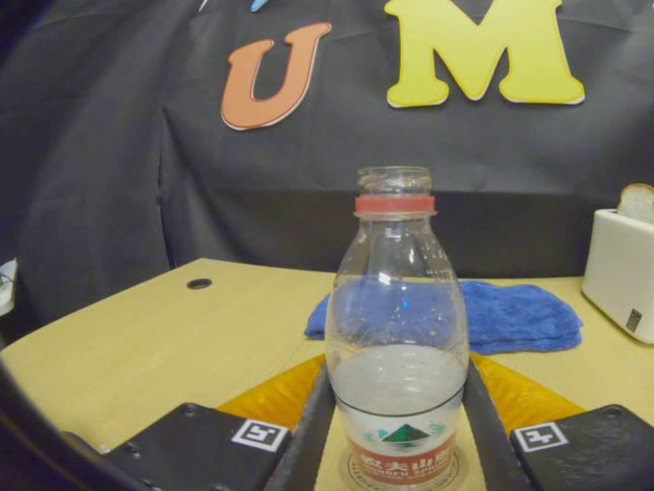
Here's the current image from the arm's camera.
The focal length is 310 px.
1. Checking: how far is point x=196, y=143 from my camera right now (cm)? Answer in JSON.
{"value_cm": 81.2}
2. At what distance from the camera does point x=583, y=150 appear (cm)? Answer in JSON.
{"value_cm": 31.5}
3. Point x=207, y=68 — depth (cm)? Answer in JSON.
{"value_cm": 77.0}
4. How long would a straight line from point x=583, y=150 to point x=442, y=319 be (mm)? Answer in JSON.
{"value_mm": 456}
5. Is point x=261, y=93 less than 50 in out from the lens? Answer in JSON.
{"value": true}
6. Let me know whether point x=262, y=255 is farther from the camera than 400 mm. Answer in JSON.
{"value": true}
